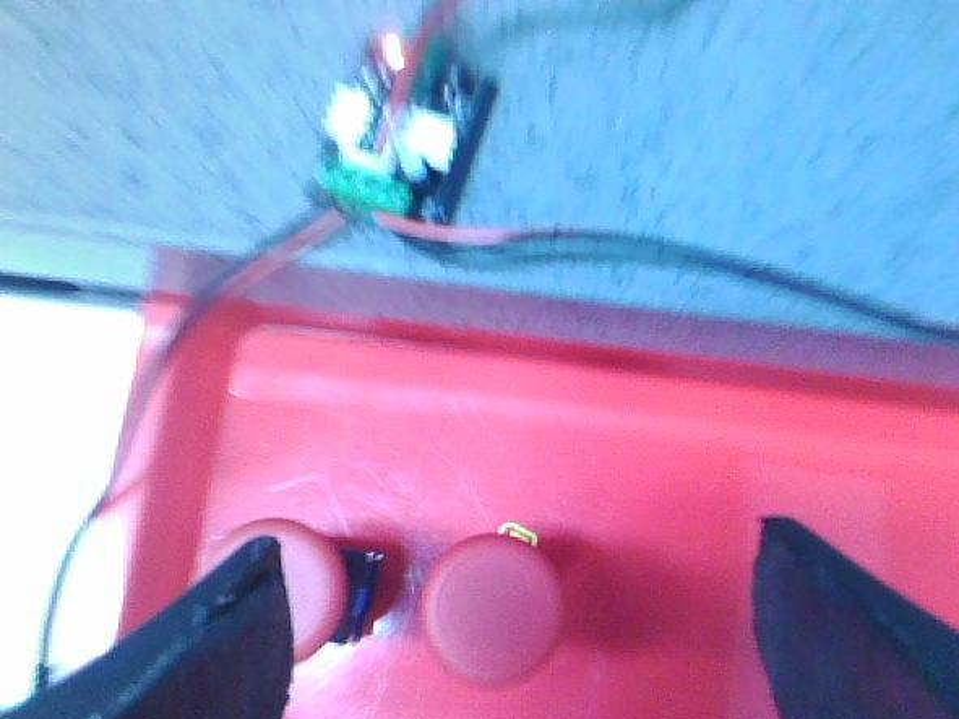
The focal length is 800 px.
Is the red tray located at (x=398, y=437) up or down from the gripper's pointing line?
down
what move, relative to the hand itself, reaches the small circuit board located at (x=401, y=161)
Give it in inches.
1.2 inches to the left / 2.0 inches up / 4.0 inches forward
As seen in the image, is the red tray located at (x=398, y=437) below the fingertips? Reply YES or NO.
NO
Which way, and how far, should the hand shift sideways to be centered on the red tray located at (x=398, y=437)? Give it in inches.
1.8 inches to the left
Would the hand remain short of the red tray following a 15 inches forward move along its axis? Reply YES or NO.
NO
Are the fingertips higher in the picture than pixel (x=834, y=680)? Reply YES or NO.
YES
